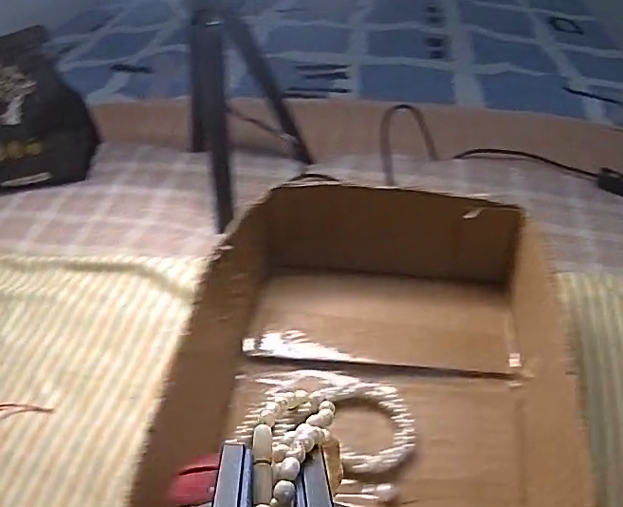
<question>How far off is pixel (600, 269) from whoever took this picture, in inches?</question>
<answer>15.0 inches</answer>
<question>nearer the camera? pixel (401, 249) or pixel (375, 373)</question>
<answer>Pixel (375, 373)</answer>
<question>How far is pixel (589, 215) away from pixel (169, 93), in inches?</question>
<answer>18.5 inches</answer>
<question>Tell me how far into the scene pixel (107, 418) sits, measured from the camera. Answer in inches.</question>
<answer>11.9 inches</answer>
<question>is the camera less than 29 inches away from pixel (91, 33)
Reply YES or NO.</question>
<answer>NO</answer>
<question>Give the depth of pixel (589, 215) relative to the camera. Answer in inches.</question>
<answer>17.0 inches</answer>
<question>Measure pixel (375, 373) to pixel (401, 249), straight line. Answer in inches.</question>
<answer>3.4 inches</answer>
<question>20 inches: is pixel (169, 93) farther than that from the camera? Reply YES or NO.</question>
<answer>YES</answer>
